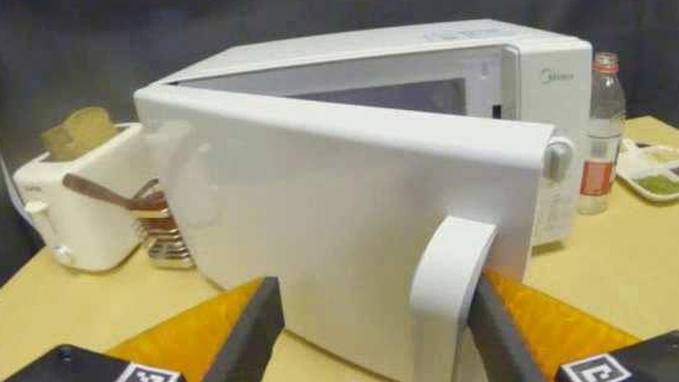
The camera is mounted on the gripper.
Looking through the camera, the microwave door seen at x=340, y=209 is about 194 mm away.
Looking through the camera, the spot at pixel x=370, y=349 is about 271 mm away.
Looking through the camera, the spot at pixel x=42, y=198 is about 423 mm away.
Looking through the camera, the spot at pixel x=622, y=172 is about 518 mm away.
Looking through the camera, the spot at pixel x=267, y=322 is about 139 mm away.
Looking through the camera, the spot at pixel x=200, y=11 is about 680 mm away.
